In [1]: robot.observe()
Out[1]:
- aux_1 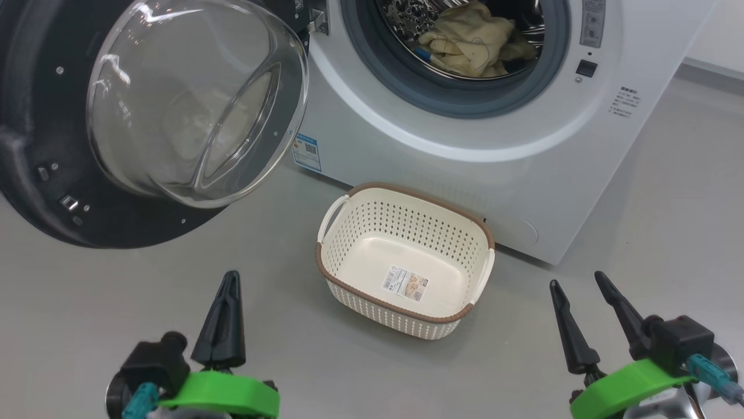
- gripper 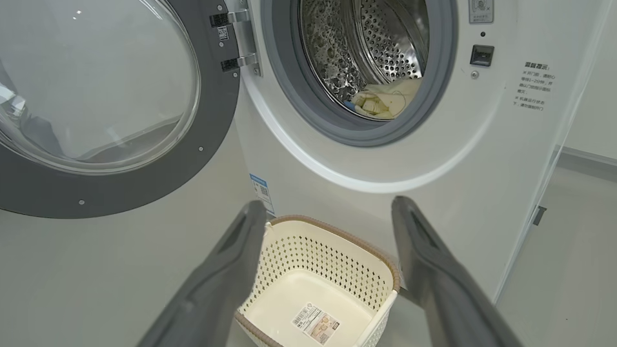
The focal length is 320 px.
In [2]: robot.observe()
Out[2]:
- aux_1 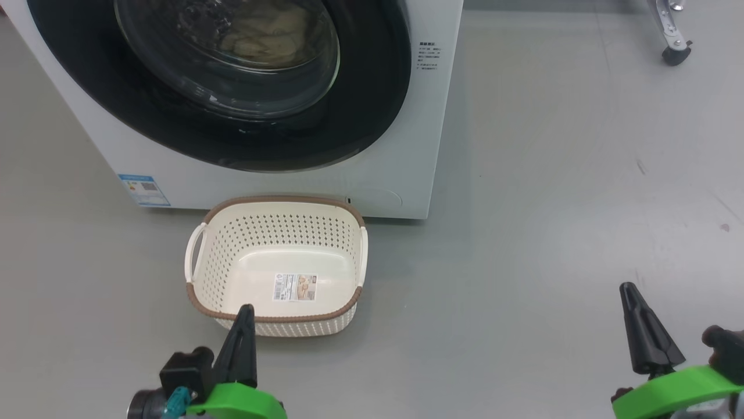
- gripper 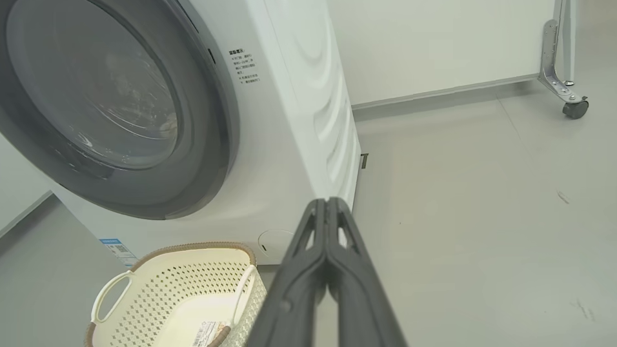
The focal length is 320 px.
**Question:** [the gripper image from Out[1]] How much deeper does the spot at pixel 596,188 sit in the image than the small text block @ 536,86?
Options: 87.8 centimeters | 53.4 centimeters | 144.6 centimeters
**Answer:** 53.4 centimeters

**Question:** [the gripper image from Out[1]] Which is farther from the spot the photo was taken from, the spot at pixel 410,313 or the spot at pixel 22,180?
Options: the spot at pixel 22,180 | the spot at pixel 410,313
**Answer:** the spot at pixel 410,313

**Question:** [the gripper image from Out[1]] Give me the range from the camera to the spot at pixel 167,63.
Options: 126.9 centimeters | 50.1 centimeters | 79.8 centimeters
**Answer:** 50.1 centimeters

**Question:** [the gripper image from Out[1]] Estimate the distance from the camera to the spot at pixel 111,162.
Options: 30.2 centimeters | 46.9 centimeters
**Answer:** 46.9 centimeters

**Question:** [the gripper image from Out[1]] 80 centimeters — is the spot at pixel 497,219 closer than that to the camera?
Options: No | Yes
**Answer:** Yes

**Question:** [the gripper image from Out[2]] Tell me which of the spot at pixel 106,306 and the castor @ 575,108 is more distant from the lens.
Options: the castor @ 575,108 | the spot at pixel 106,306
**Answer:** the castor @ 575,108

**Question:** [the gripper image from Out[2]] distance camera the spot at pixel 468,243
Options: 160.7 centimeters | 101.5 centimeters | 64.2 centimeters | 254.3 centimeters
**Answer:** 64.2 centimeters

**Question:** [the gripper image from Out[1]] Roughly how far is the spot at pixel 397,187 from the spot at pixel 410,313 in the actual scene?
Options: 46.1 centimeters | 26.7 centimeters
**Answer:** 26.7 centimeters

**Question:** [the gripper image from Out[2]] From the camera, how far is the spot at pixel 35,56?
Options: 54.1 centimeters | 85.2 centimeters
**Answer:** 54.1 centimeters

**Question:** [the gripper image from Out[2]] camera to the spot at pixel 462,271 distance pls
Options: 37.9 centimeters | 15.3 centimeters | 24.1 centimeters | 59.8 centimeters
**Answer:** 59.8 centimeters

